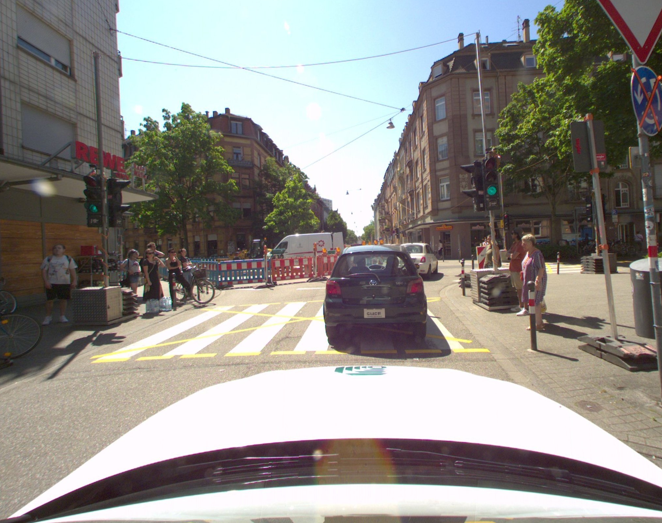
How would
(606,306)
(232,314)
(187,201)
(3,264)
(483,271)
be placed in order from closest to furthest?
(606,306)
(483,271)
(232,314)
(3,264)
(187,201)

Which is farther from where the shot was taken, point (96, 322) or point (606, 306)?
point (96, 322)

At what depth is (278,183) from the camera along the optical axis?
3993cm

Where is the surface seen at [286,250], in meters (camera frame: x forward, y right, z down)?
(25.55, -3.40, -0.89)

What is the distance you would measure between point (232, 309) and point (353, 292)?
15.8ft

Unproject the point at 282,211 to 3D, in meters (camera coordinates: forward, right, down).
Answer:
(34.90, -5.06, -5.39)

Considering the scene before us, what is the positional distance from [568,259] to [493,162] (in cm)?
1768

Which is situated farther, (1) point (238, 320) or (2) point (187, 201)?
(2) point (187, 201)

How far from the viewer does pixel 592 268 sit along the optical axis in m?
12.1

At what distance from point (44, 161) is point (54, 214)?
1648 millimetres

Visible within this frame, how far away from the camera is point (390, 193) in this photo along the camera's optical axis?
2564 inches

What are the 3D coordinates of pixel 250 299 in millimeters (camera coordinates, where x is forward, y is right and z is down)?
(9971, -2400, 1134)

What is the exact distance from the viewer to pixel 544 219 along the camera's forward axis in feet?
83.0

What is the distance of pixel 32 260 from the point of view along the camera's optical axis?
10.2m

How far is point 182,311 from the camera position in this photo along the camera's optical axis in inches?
350

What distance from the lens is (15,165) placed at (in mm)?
7775

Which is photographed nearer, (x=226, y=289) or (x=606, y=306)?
(x=606, y=306)

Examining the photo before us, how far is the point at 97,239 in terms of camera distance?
1254 centimetres

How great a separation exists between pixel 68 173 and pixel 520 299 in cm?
1118

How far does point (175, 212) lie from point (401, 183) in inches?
1229

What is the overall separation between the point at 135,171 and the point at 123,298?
592 cm

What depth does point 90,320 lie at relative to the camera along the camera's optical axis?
25.2 feet

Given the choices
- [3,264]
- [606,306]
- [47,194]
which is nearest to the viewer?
[606,306]
